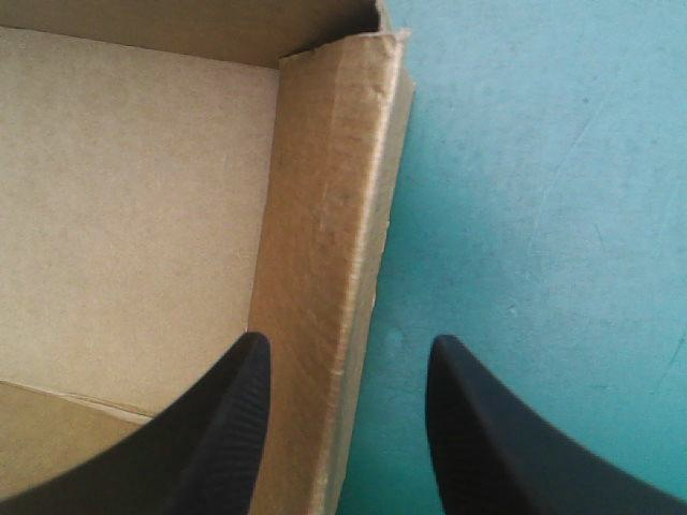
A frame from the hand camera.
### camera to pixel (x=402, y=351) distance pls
It's 23.9 centimeters away.

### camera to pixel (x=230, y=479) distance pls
It's 8.7 centimeters away.

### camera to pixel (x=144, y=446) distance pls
It's 7.4 centimeters away.

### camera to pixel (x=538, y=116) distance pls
It's 21.9 centimeters away.

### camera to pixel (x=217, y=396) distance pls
It's 8.9 centimeters away.

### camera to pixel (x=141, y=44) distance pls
It's 23.2 centimeters away.

